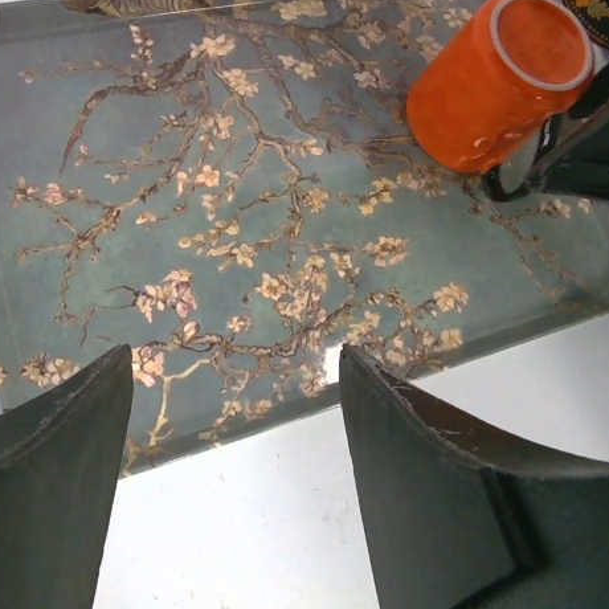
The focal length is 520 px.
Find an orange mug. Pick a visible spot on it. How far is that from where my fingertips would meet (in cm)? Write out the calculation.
Where the fingertips would meet: at (234, 357), depth ≈ 14.9 cm
Orange mug: at (515, 68), depth ≈ 29.5 cm
Forward = object depth - fingertip depth = 29.5 - 14.9 = 14.6 cm
Right of the fingertips ≈ 16.0 cm
Down from the fingertips ≈ -14.9 cm
Straight-line distance = √(forward² + right² + down²) = √(14.6² + 16.0² + (-14.9)²) = 26.3 cm
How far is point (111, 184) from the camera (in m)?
0.330
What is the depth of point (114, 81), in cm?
34.7
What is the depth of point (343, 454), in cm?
32.0
